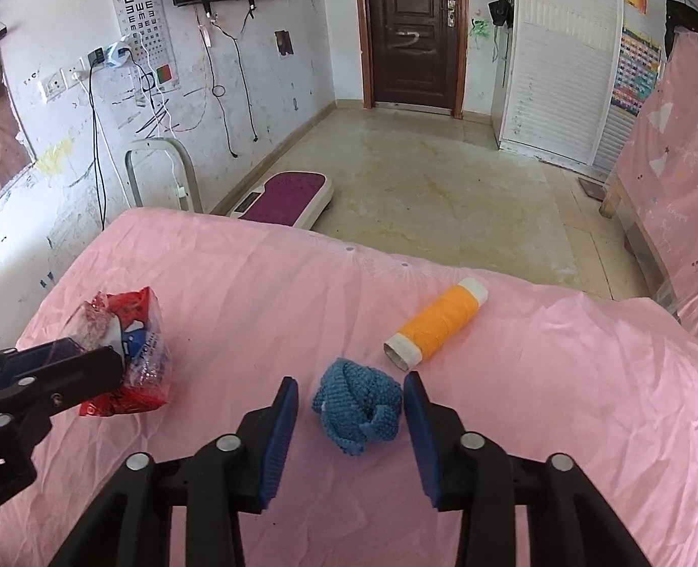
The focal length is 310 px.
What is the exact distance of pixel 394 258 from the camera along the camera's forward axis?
17.7 centimetres

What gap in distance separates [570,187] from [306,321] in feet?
7.36

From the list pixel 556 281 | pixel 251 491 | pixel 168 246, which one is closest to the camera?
pixel 251 491

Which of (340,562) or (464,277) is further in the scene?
(464,277)

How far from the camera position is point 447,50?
6.518 feet

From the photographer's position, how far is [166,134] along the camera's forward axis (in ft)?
3.35

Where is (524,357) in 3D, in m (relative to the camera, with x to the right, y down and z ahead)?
(0.086, 0.034, 0.131)

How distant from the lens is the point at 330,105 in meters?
2.54

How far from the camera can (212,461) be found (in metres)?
0.07

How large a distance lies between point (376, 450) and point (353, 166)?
6.162 ft

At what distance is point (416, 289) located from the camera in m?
0.16

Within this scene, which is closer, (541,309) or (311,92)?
(541,309)

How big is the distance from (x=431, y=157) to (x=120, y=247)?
1.97m

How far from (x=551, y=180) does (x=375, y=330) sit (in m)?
2.17

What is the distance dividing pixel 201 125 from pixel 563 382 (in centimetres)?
156.2

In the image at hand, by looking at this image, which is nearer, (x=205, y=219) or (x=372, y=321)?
(x=372, y=321)

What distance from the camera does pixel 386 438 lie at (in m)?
0.10

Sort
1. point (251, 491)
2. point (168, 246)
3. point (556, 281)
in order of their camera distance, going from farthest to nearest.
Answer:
point (556, 281) > point (168, 246) > point (251, 491)

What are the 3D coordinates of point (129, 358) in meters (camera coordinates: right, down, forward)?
(-0.095, 0.030, 0.107)

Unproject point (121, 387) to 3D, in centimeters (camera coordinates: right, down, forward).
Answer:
(-9.9, 4.3, 10.2)

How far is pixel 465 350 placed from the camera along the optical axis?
0.14m

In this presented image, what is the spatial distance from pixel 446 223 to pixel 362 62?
6.315 ft

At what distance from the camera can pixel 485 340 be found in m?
0.14
